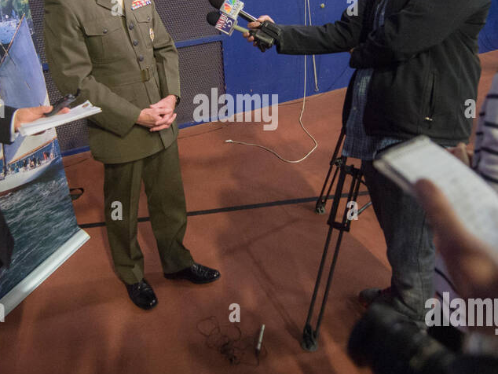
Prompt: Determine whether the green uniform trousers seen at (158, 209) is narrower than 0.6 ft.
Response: No.

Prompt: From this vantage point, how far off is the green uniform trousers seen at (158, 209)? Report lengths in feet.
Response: 8.7 ft.

